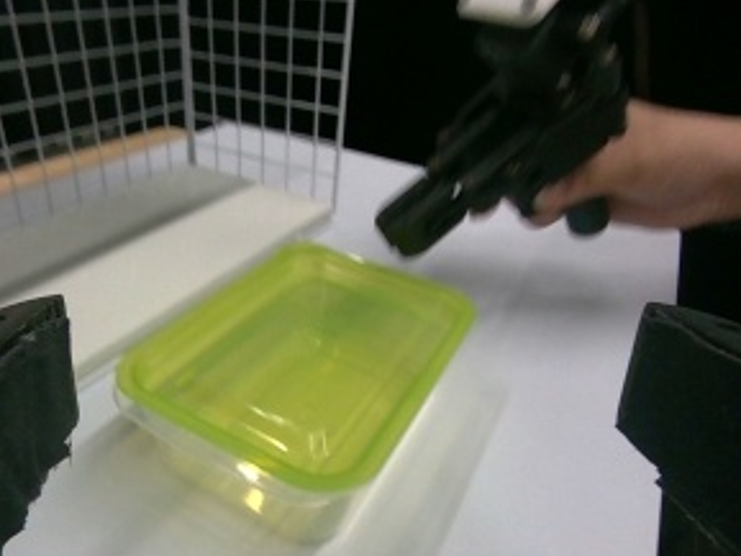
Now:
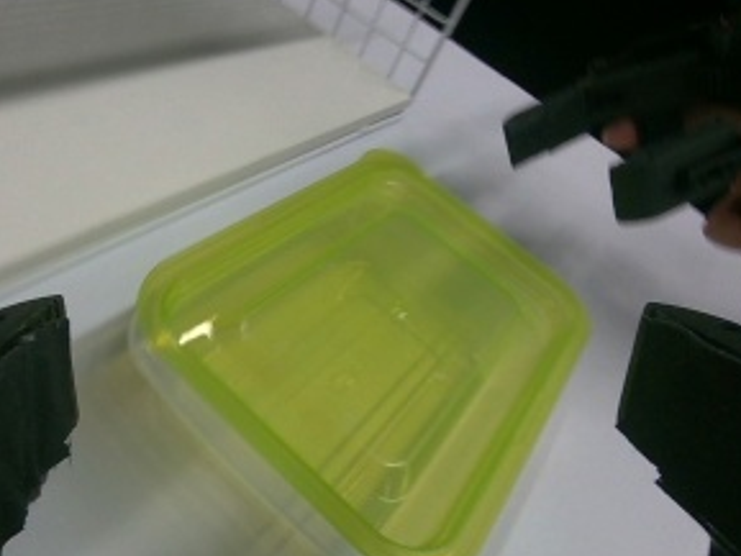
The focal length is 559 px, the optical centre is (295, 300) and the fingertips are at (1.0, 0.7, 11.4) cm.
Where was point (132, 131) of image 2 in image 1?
[116, 287]
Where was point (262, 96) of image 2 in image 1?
[212, 236]
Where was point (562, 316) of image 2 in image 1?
[452, 309]
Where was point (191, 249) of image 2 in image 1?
[152, 336]
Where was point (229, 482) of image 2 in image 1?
[224, 500]
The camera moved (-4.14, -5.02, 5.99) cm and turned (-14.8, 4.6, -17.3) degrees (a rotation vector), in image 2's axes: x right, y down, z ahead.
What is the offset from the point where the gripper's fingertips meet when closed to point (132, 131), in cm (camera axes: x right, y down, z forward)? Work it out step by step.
Match in image 1: (116, 287)
Lens distortion: small
With the camera's turn undone = (116, 287) rotated by (14.8, -4.6, 17.3) degrees = (90, 72)
Shift in y = 72 - 131 = -59 px
Pixels from centre = 72 - 300 = -228 px
Depth = (focal length * move down - pixels from centre * move ahead) / shift = (559 * (-5.02) - (-228) * 5.99) / (-59) = (-2806.18 - (-1365.72)) / (-59) = -1440.46 / (-59) = 24.4 cm
Right of the camera = (x - centre x) * depth / focal length = (132 - 295) * 24.4 / 559 = -7.1 cm
Down from the camera = (y - centre y) * depth / focal length = (131 - 300) * 24.4 / 559 = -7.4 cm
From the fingertips = (right, down, depth) - fingertips = (-7.1, -7.4, 24.4) - (1.0, 0.7, 11.4) = (-8.1, -8.1, 13.0) cm
Between the fingers? no
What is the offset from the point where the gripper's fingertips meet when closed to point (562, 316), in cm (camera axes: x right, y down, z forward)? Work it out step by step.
Match in image 1: (452, 309)
Lens distortion: small
With the camera's turn undone = (452, 309) rotated by (14.8, -4.6, 17.3) degrees = (419, 206)
Shift in x = 419 - 562 = -143 px
Pixels from centre = 419 - 295 = 124 px
Depth = (focal length * move right - pixels from centre * move ahead) / shift = (559 * (-4.14) - 124 * 5.99) / (-143) = (-2314.26 - 742.76) / (-143) = -3057.02 / (-143) = 21.4 cm
Right of the camera = (x - centre x) * depth / focal length = (562 - 295) * 21.4 / 559 = 10.2 cm
Down from the camera = (y - centre y) * depth / focal length = (316 - 300) * 21.4 / 559 = 0.6 cm
From the fingertips = (right, down, depth) - fingertips = (10.2, 0.6, 21.4) - (1.0, 0.7, 11.4) = (9.2, -0.1, 10.0) cm
Between the fingers? no
